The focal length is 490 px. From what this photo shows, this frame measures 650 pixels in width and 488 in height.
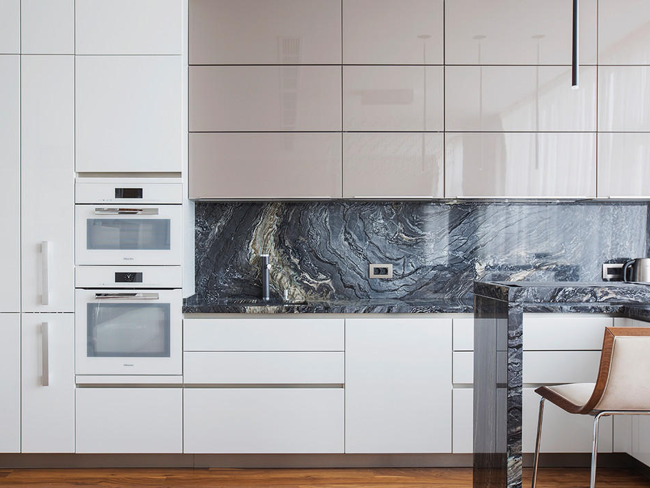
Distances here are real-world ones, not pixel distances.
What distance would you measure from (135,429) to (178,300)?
690mm

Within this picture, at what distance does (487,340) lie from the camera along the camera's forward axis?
62.8 inches

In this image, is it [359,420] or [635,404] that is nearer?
[635,404]

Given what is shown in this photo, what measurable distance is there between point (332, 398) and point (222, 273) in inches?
41.7

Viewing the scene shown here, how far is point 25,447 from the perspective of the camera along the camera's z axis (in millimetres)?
2483

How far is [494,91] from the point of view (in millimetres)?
2679

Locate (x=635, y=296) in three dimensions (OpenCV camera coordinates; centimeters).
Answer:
(87, 15, 137)

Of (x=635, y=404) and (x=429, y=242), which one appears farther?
(x=429, y=242)

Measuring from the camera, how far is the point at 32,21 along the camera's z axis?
249 cm

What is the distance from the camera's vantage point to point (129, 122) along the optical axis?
2510 mm

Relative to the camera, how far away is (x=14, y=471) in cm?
252

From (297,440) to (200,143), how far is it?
1653mm

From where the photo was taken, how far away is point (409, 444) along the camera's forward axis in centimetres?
250

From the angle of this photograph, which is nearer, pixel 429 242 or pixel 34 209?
pixel 34 209

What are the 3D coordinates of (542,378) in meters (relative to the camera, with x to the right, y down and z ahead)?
(1.11, 0.69, 2.49)

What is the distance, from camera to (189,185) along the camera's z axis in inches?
105

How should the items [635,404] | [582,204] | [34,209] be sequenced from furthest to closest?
[582,204], [34,209], [635,404]

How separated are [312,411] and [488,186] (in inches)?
60.4

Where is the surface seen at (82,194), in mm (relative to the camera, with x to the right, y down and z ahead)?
(-1246, -256, 2487)

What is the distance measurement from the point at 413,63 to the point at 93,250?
1.97 m

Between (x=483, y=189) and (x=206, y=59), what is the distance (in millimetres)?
1682

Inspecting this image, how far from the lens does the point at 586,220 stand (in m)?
3.06

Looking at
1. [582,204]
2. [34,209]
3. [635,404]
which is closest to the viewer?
[635,404]
